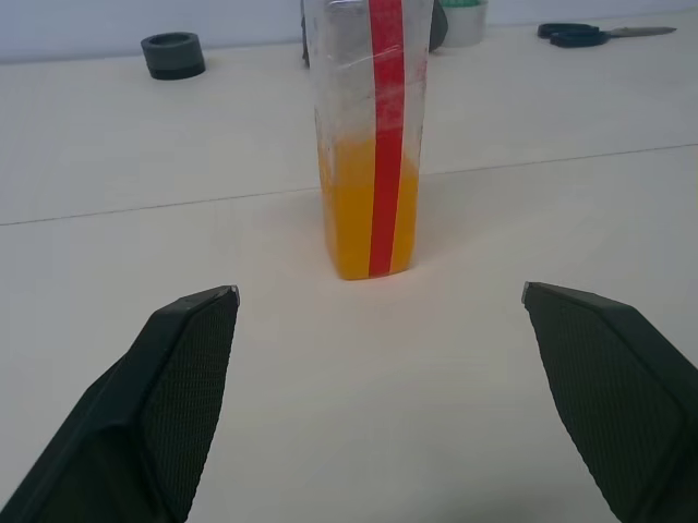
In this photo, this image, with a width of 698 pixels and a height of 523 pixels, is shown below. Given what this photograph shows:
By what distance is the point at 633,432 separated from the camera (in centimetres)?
6.6

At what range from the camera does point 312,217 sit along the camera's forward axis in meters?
0.263

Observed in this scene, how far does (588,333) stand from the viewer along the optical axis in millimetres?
78

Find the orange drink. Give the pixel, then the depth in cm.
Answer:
(350, 219), 19.6 cm

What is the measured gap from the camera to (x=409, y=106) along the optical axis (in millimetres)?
168

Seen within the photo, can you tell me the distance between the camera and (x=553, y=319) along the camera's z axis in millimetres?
90

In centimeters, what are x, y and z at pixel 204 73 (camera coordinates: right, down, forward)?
(-16.2, -21.6, 48.4)

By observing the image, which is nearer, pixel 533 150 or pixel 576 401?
pixel 576 401

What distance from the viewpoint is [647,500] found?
63 millimetres

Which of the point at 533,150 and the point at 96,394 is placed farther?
the point at 533,150

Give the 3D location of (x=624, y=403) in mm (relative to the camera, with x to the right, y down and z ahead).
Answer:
(44, 22, 68)

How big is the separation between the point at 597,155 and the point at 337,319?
0.245m

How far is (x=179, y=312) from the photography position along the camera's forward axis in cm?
7.7

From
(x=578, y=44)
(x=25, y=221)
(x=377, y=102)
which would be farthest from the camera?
(x=578, y=44)

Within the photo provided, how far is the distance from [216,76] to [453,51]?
0.918 ft

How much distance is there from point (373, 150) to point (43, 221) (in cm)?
22.3

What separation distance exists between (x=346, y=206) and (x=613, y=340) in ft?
0.443

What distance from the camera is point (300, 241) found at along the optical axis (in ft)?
0.807
